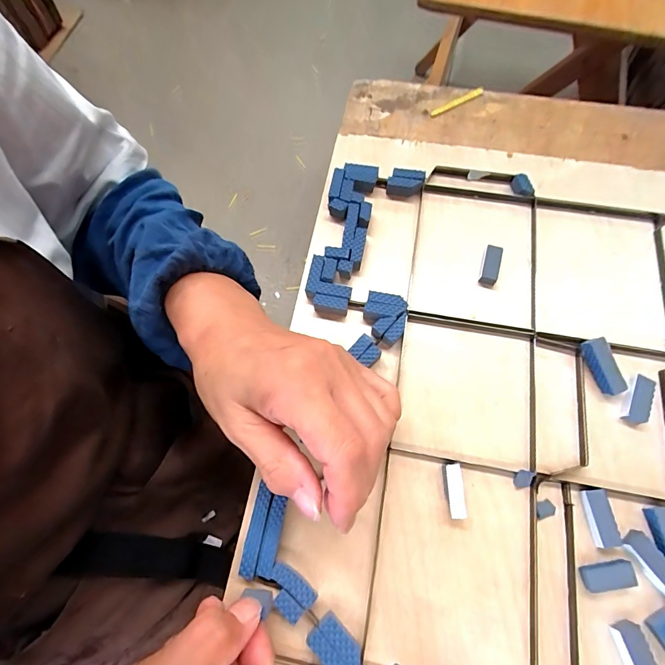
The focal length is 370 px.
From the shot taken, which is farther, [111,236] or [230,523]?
[230,523]

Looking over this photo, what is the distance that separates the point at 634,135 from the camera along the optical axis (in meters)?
0.354

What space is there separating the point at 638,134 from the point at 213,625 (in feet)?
1.652

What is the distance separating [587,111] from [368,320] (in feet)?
1.000

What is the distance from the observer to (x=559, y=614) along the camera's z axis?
0.671ft

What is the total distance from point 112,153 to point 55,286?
13.7 centimetres

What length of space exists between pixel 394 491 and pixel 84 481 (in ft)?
0.659

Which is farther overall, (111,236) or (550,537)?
(111,236)

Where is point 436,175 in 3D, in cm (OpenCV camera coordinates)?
(8.6, -13.0, 30.9)

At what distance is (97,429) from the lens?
0.251m

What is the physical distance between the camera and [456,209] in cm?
30.3

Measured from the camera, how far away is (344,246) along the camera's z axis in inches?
10.92

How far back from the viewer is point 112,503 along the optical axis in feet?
0.999

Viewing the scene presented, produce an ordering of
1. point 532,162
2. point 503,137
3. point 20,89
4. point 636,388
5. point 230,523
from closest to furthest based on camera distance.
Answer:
point 20,89 → point 636,388 → point 532,162 → point 503,137 → point 230,523

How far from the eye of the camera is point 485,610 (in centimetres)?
20.5

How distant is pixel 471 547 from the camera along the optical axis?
21.6cm

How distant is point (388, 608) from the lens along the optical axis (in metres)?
0.206

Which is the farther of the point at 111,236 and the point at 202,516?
the point at 202,516

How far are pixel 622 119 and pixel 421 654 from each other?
0.455 metres

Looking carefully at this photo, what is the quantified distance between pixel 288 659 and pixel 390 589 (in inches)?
2.54

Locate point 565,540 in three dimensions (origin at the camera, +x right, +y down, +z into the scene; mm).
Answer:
(135, 120, 216)

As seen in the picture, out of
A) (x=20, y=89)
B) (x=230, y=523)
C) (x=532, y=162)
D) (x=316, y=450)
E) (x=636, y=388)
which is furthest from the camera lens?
(x=230, y=523)

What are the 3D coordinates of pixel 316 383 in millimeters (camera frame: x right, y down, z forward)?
(-7, 23, 169)
